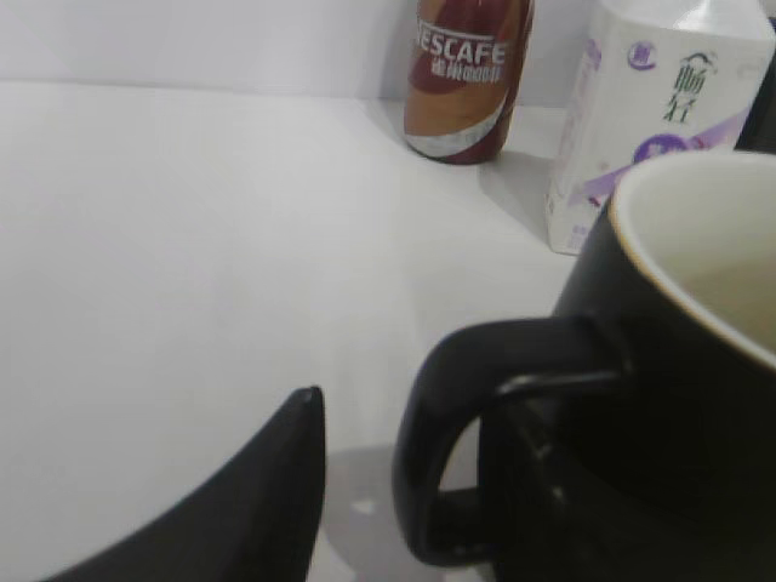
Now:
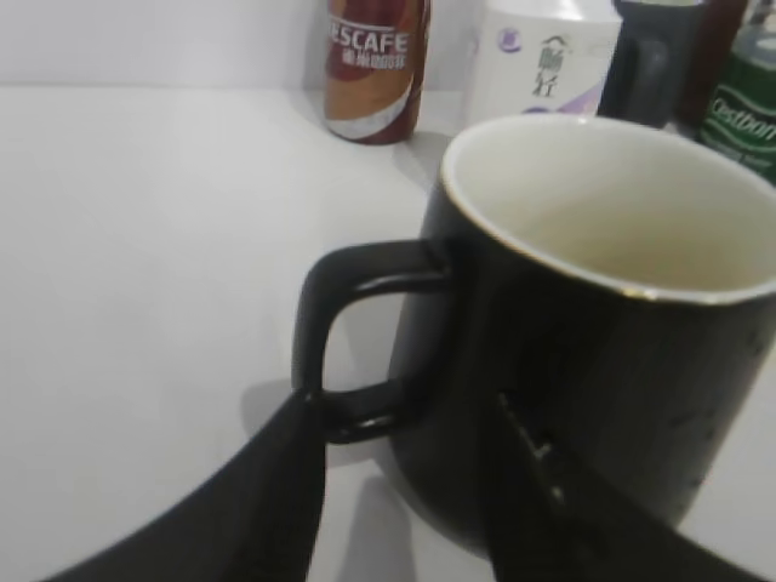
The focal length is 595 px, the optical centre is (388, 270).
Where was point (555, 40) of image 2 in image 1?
[698, 58]
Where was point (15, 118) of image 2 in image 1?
[80, 118]
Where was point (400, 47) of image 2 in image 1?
[497, 59]
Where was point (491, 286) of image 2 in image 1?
[704, 409]
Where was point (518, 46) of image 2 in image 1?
[652, 63]
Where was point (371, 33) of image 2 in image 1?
[466, 42]
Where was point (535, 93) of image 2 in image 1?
[666, 118]
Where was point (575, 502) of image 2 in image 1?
on the gripper
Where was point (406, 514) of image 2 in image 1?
out of view
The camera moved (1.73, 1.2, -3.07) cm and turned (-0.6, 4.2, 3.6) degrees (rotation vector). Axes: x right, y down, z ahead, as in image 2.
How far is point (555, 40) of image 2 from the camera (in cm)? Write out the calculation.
Match in image 1: (698, 58)
Lens distortion: small
Without the rotation = (698, 58) rotated by (0.6, -4.2, -3.6) degrees = (632, 41)
Parallax in x = 632 − 555 = 77 px
Pixels from centre = 632 − 388 = 244 px
Depth = (focal length × move right − pixels from centre × move ahead) / parallax = (595 × 1.73 − 244 × (-3.07)) / 77 = (1029.35 − (-749.08)) / 77 = 1778.43 / 77 = 23.1 cm
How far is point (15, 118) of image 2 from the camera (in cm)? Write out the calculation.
Match in image 1: (80, 118)
Lens distortion: small
Without the rotation = (80, 118) rotated by (0.6, -4.2, -3.6) degrees = (12, 127)
Parallax in y = 127 − 118 = 9 px, too small to triangulate
Depth by eye ≈ 32.6 cm
